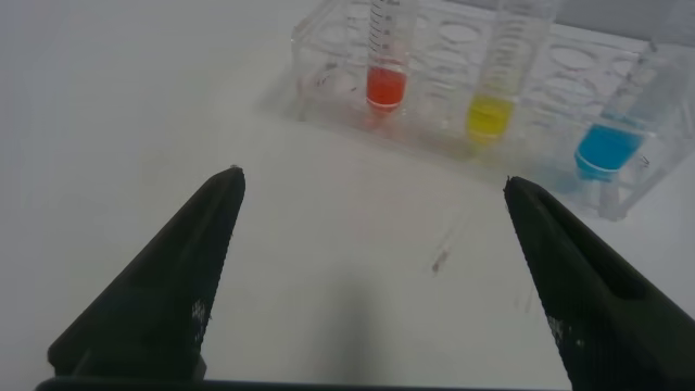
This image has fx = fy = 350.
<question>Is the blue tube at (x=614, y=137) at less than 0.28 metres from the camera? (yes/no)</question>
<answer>Yes</answer>
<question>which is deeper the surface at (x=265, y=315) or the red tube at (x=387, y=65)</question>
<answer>The more distant is the red tube at (x=387, y=65).</answer>
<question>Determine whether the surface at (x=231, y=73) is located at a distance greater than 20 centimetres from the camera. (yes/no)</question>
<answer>Yes</answer>
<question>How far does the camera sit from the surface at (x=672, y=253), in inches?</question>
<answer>The depth is 8.5 inches.</answer>
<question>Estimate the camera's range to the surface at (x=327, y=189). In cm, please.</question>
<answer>I'd say 25.0 centimetres.</answer>
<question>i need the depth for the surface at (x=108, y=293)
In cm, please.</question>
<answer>The surface at (x=108, y=293) sits about 7.4 centimetres away.</answer>
